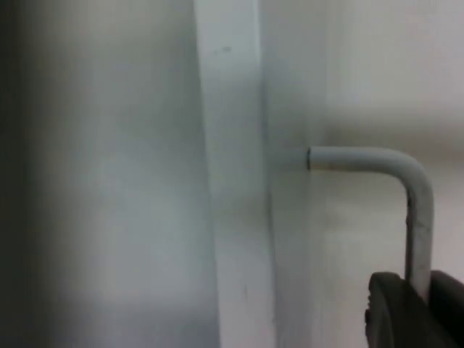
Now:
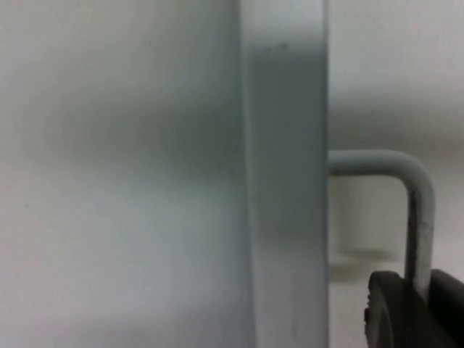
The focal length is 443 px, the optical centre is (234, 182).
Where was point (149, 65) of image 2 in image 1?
out of view
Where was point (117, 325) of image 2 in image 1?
out of view
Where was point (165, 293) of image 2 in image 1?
out of view
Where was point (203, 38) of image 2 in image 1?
out of view
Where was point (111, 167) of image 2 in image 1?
out of view
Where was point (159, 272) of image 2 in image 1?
out of view
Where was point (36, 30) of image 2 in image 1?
out of view
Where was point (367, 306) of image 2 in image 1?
on the gripper
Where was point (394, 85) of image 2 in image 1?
out of view
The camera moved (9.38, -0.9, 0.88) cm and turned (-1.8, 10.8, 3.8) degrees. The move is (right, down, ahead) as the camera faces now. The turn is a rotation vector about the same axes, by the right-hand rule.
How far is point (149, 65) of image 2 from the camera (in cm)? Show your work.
Same point in image 1: out of view, so can't triangulate
Depth by eye: about 12.1 cm
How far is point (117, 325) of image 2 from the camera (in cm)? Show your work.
Same point in image 1: out of view, so can't triangulate
Depth by eye: about 14.6 cm
